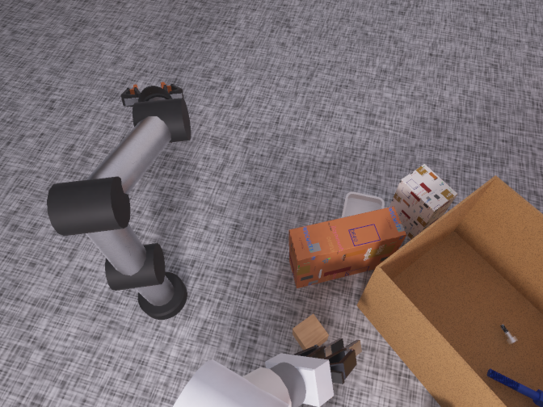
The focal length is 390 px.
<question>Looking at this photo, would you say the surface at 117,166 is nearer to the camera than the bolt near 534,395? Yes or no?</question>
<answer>yes</answer>
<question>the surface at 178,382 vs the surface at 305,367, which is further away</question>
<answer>the surface at 178,382</answer>
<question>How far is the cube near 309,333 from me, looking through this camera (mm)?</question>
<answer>740 millimetres</answer>
